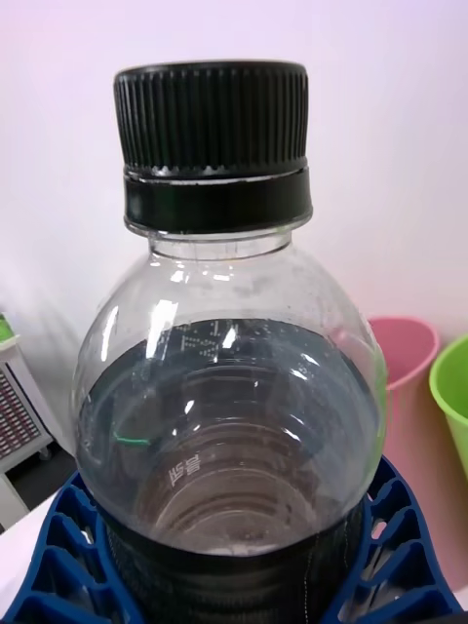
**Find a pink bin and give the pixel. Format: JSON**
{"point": [404, 357]}

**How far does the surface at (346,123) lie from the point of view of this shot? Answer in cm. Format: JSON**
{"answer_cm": 35.5}

